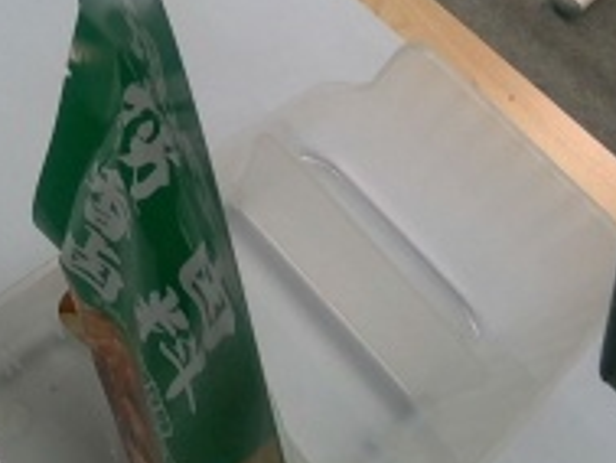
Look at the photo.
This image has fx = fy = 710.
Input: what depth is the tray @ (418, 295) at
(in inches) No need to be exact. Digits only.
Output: 14
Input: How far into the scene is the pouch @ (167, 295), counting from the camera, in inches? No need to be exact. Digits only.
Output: 6
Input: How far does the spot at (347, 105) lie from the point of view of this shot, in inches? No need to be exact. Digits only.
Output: 13
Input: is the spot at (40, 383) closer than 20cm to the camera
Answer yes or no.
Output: No.
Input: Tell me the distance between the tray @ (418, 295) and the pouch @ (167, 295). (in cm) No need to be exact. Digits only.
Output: 21
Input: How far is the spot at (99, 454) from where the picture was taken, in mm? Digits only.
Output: 279
